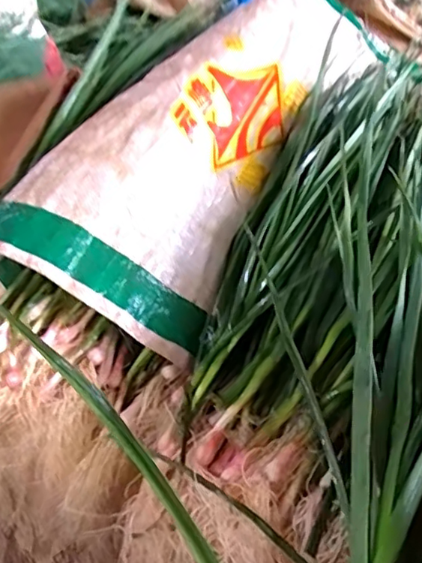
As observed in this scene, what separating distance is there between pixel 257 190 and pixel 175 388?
0.20 meters

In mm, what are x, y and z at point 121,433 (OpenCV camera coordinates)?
(-46, 79, 294)

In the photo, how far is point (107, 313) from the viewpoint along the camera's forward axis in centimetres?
44.4

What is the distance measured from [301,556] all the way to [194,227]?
27.5 centimetres

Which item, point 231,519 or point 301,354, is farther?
point 301,354

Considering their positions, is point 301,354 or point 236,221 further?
point 236,221

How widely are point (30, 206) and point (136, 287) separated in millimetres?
106

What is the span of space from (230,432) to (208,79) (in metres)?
0.32

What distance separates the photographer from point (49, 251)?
43.6cm

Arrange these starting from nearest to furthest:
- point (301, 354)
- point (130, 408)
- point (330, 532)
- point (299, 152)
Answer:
point (330, 532) < point (301, 354) < point (130, 408) < point (299, 152)

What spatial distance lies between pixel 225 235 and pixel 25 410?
225 mm

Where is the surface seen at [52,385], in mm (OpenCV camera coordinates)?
(-130, 85, 465)

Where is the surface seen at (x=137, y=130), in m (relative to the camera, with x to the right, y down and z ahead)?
(-0.063, -0.129, 0.499)

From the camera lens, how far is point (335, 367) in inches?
14.92

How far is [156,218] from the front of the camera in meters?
0.48

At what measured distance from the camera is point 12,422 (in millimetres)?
469

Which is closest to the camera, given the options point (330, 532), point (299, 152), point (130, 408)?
point (330, 532)

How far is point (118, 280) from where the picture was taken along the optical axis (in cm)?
45.3

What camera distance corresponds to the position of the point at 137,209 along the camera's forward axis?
18.67 inches

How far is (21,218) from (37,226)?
17 millimetres

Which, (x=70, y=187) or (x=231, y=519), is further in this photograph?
(x=70, y=187)

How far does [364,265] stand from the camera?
363 mm

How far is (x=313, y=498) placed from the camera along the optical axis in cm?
34.7
